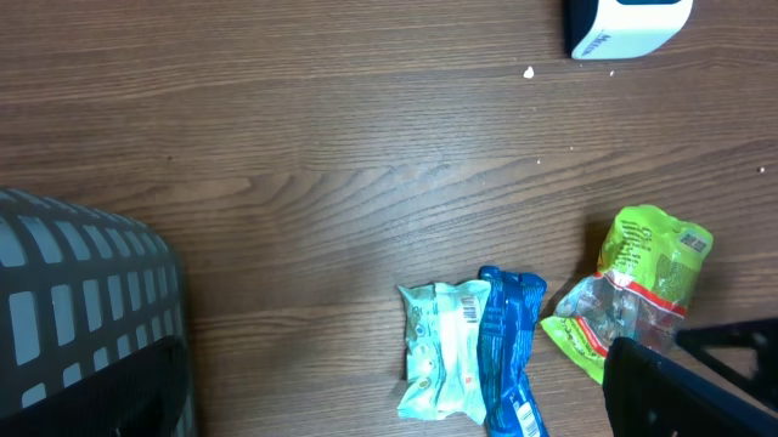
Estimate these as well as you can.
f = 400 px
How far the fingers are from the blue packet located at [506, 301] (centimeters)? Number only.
28.6
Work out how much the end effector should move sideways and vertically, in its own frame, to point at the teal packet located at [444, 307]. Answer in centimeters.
4.7 to the right; 14.9 down
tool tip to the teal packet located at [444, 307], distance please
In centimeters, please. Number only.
25.9
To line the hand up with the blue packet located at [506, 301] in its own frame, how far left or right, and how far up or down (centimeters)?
10.5 to the right; 15.2 down
